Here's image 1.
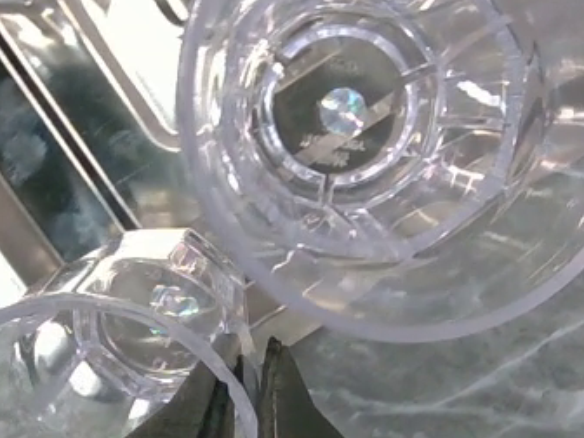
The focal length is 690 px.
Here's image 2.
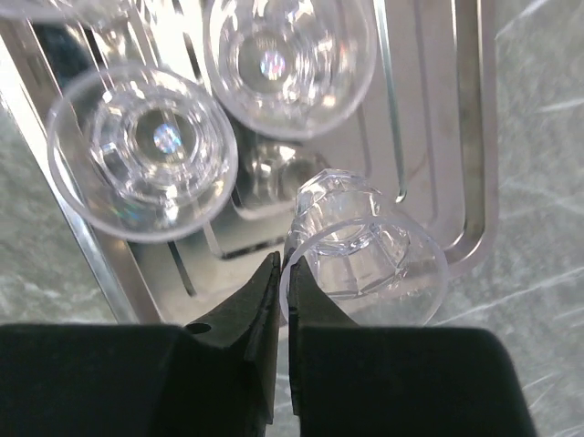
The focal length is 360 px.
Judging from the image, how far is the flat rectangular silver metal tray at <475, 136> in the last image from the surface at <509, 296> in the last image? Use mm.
~147 millimetres.
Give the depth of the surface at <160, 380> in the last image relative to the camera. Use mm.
~31 millimetres.
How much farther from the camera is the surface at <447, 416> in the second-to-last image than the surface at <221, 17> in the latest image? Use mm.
40 millimetres.
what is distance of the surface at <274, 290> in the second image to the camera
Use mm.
~103 millimetres.
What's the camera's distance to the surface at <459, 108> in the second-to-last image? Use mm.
~207 millimetres.
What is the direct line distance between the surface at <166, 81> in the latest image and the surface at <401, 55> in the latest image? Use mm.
~134 millimetres.
